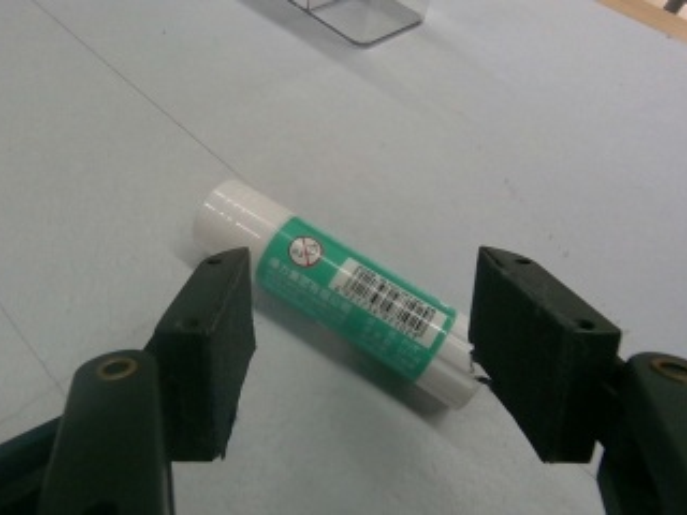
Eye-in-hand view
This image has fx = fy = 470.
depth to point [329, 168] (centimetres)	20
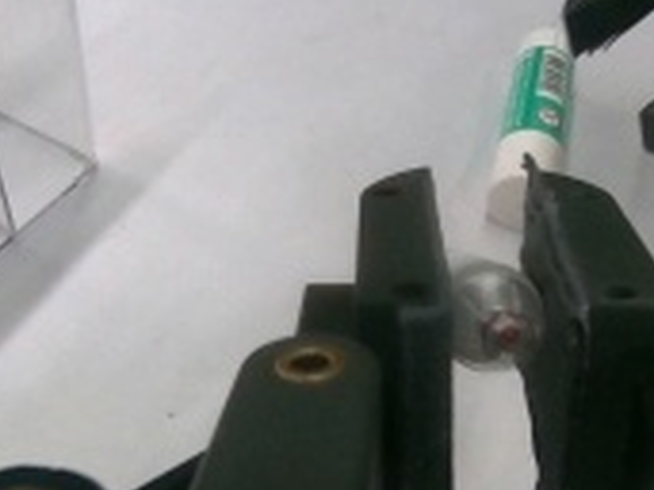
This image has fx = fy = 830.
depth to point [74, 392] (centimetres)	23
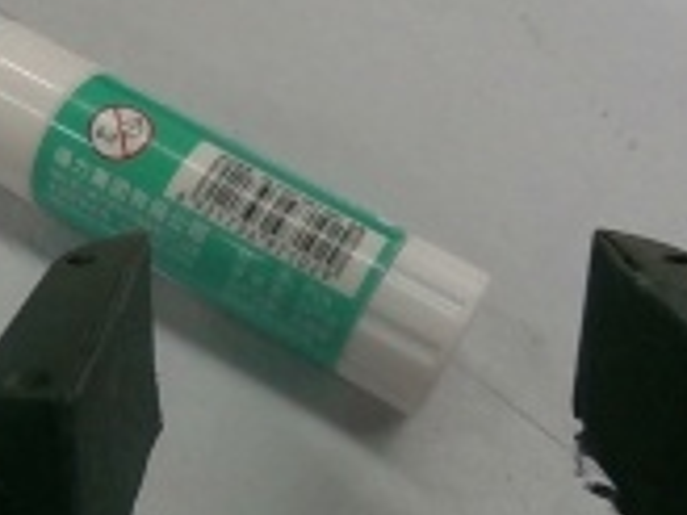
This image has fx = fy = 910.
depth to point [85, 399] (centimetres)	7
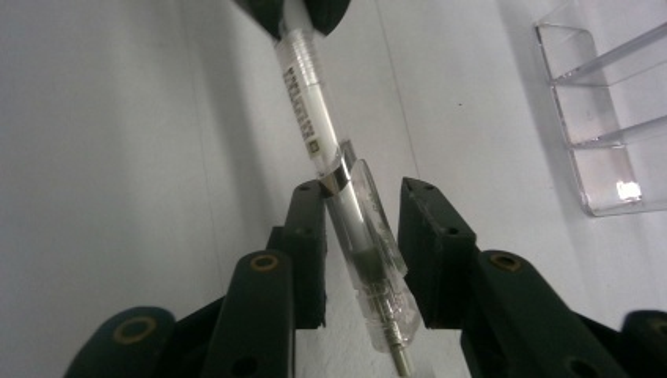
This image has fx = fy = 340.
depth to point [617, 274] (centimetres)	20
